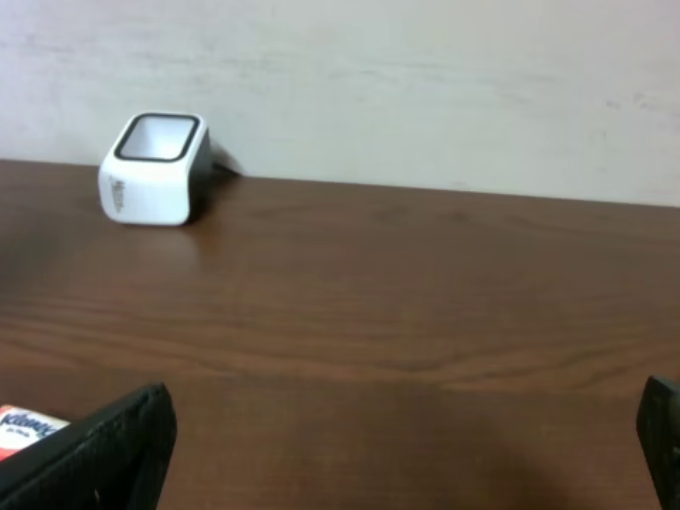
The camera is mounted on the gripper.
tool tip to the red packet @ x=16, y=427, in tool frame left by 7.7 in, down by 4.2 in, forward by 4.0 in
